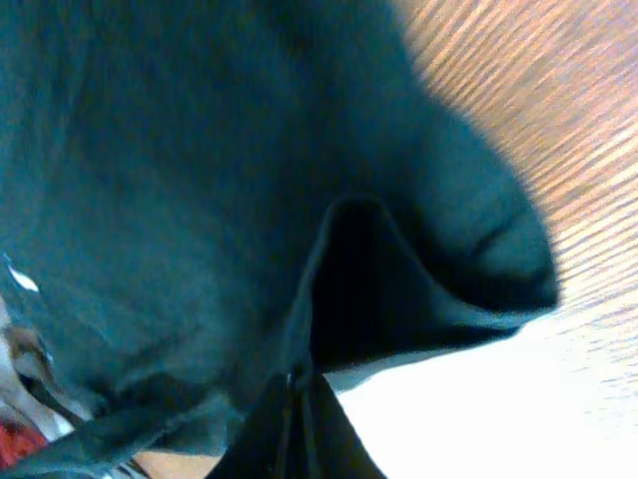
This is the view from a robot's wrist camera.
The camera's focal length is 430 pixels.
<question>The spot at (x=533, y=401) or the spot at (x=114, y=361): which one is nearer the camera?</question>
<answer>the spot at (x=533, y=401)</answer>
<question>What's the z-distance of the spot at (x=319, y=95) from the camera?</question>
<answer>5.0 inches</answer>
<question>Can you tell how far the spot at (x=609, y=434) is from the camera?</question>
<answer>5.4 inches</answer>
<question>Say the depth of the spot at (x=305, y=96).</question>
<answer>5.1 inches</answer>
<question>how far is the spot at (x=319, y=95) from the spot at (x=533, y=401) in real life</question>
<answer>4.7 inches</answer>
